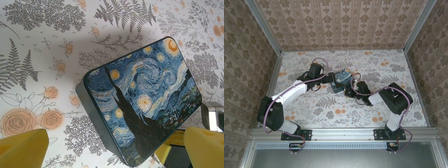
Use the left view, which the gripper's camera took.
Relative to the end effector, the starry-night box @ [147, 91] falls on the right.
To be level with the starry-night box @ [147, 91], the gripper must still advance 9.4 cm.
